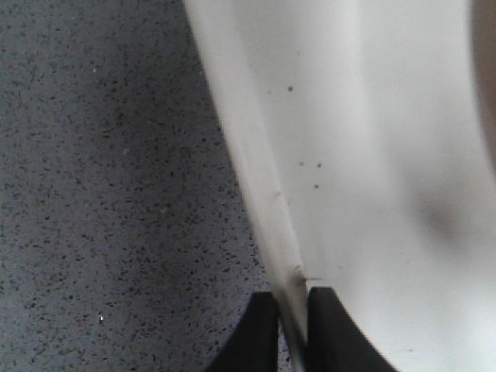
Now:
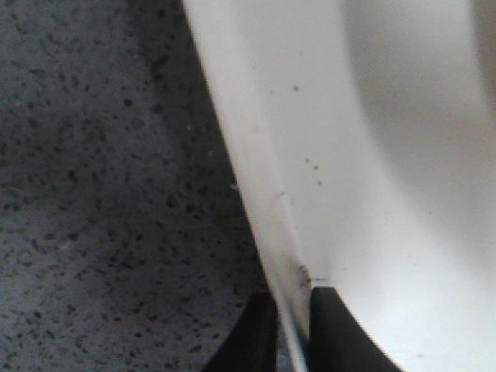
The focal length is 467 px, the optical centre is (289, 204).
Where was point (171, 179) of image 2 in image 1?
[219, 178]
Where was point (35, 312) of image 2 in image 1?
[140, 248]
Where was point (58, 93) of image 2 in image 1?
[169, 136]
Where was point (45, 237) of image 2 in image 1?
[152, 206]
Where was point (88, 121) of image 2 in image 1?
[182, 149]
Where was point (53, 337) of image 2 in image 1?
[147, 263]
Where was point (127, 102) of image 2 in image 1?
[201, 141]
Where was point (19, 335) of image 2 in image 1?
[129, 261]
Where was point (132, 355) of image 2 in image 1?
[190, 274]
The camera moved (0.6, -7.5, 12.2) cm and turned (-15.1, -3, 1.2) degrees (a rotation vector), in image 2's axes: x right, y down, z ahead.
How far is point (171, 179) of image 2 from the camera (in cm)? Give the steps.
Same point in image 1: (219, 178)
Lens distortion: small
Without the rotation = (219, 178) rotated by (15.1, 3, -1.2) degrees = (239, 52)
Shift in y = 52 - 179 = -127 px
Pixels from centre = 52 - 204 = -152 px
Depth = (focal length * move down - pixels from centre * move ahead) / shift = (467 * (-7.5) - (-152) * 12.2) / (-127) = (-3502.5 - (-1854.4)) / (-127) = -1648.1 / (-127) = 13.0 cm
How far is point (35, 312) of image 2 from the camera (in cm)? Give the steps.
Same point in image 1: (140, 248)
Lens distortion: small
Without the rotation = (140, 248) rotated by (15.1, 3, -1.2) degrees = (165, 127)
Shift in y = 127 - 312 = -185 px
Pixels from centre = 127 - 204 = -77 px
Depth = (focal length * move down - pixels from centre * move ahead) / shift = (467 * (-7.5) - (-77) * 12.2) / (-185) = (-3502.5 - (-939.4)) / (-185) = -2563.1 / (-185) = 13.9 cm
